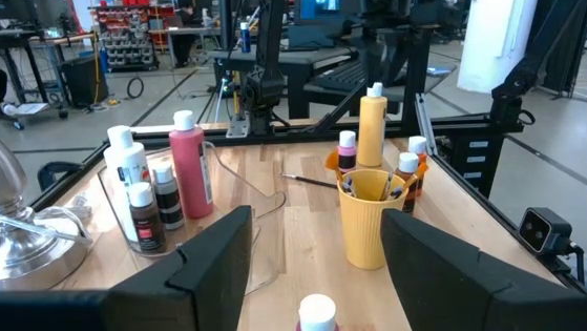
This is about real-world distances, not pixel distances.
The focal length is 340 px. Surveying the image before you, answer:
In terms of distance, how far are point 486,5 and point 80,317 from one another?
4223 millimetres

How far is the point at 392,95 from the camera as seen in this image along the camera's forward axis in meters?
0.964

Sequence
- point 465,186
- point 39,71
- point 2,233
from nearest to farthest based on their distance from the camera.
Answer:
point 2,233
point 465,186
point 39,71

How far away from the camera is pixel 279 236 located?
50.9 cm

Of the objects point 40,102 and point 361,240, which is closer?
point 361,240

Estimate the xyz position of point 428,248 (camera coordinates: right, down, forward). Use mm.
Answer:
(31, 19, 78)

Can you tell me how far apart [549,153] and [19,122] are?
4.786 m

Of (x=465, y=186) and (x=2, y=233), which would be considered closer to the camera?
(x=2, y=233)

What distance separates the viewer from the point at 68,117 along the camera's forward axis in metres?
3.516

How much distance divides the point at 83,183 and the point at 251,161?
1.117ft

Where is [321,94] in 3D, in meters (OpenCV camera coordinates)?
(0.088, -0.223, 1.062)

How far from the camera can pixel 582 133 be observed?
291.4 centimetres

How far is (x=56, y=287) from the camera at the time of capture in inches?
16.78

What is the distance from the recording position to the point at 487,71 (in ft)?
11.875

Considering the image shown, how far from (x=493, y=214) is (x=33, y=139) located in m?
3.646

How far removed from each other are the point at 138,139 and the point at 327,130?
47.6 centimetres

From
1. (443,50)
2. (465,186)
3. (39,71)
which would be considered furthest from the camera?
(443,50)

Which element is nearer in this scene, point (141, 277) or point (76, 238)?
point (141, 277)

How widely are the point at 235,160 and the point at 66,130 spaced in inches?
124.80

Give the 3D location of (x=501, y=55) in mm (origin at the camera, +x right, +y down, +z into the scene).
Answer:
(2131, -1131, 3491)

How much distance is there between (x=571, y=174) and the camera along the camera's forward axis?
2292mm

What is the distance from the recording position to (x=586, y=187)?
7.022 ft

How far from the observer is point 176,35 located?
481.1 cm
